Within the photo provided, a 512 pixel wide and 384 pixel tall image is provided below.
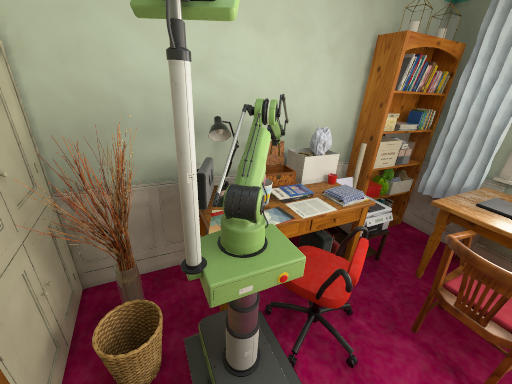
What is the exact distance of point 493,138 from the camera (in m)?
2.127

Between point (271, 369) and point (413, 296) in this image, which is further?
point (413, 296)

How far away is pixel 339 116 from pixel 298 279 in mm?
1626

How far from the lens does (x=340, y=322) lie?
5.553 feet

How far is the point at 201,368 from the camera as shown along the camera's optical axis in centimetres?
123.7

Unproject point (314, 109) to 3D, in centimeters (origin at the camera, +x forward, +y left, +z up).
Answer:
(211.2, -52.4, 74.0)

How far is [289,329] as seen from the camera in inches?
63.87

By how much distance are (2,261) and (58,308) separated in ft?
1.953

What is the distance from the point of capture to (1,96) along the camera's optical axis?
3.645 feet

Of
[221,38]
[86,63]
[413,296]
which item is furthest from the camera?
[413,296]

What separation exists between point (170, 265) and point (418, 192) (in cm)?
290.9

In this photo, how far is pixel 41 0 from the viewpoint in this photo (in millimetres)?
1166

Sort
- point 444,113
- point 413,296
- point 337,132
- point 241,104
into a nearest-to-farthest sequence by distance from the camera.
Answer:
point 241,104 → point 413,296 → point 337,132 → point 444,113

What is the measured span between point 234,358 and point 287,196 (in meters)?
1.003

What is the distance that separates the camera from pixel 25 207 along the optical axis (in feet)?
3.824

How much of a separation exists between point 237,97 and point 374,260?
1990mm

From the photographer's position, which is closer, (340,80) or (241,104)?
(241,104)

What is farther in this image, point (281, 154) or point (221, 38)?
point (281, 154)

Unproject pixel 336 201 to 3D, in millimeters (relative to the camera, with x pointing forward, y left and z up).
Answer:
(1713, -585, -69)

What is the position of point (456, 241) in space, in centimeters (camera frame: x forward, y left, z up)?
(129.5, -110.2, -27.2)

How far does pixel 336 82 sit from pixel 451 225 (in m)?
2.018

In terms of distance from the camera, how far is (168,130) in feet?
5.436

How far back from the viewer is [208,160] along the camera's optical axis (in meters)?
1.634
